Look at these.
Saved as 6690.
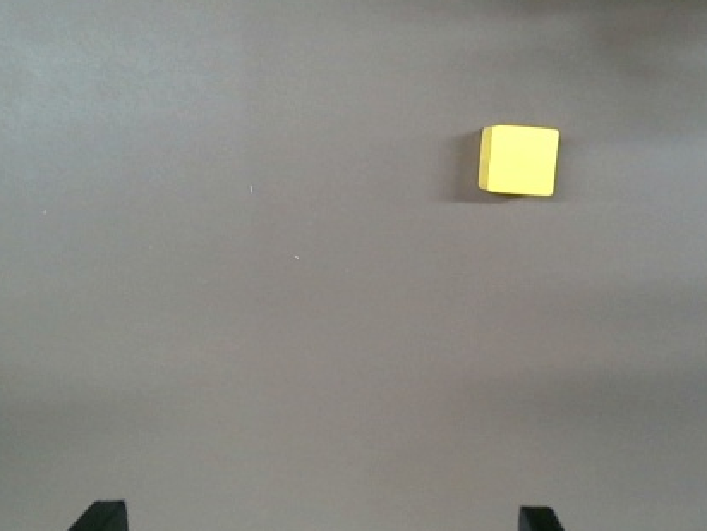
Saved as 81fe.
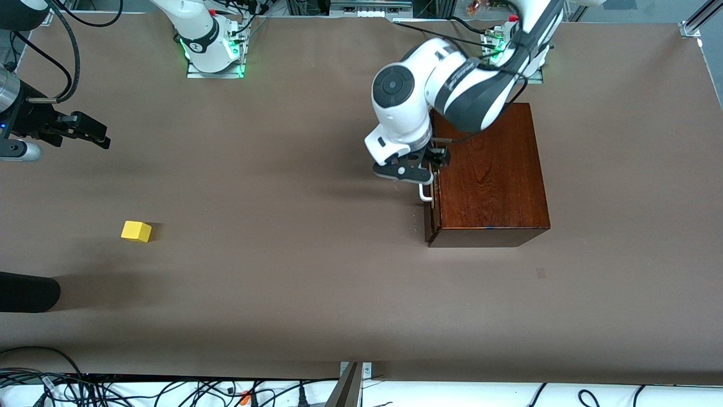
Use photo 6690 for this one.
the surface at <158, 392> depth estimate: 58.5 centimetres.
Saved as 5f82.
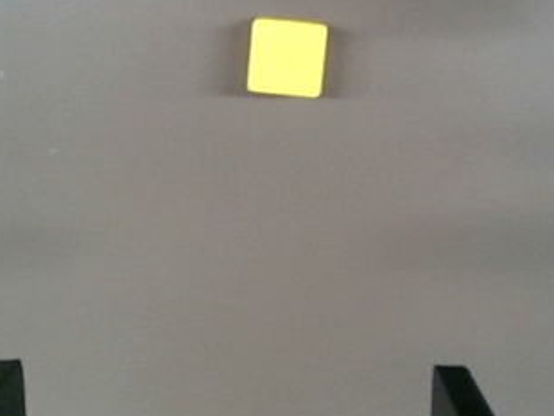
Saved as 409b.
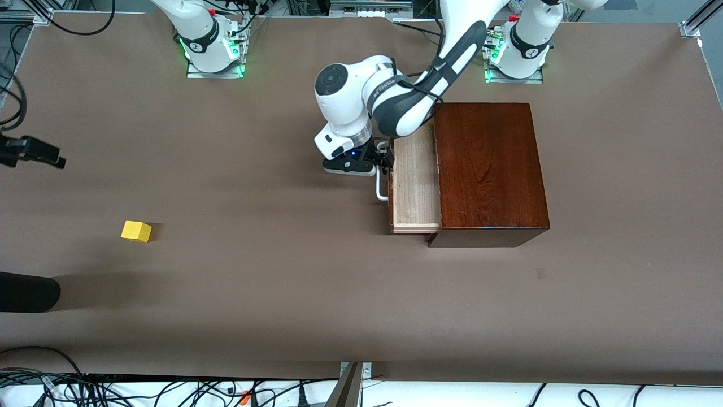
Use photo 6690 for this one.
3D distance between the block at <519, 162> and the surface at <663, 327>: 20.4 centimetres.
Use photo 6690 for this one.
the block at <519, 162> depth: 49.1 centimetres.
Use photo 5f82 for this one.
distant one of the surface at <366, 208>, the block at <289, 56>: The surface at <366, 208>.
